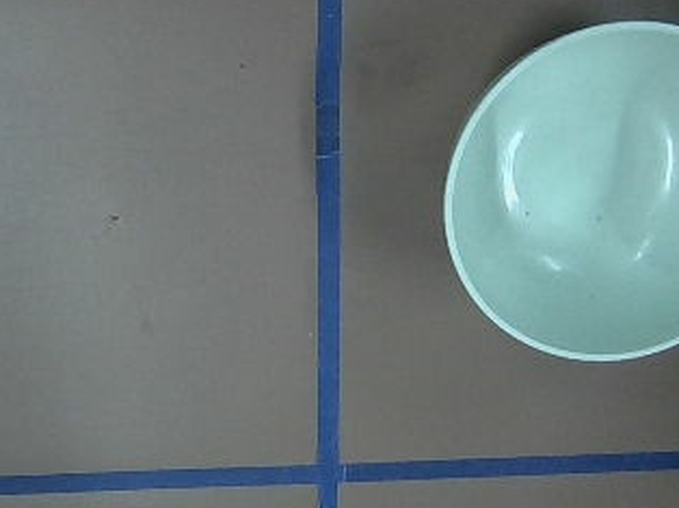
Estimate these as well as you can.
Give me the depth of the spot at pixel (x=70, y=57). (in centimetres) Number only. 41
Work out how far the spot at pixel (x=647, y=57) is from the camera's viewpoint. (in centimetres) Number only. 40
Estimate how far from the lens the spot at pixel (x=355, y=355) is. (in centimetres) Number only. 47
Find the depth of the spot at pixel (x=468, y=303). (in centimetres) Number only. 46
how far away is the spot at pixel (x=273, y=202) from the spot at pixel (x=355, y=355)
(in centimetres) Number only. 8
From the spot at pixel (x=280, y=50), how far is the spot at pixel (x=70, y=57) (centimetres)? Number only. 9
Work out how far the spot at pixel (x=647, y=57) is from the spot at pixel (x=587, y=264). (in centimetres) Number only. 10
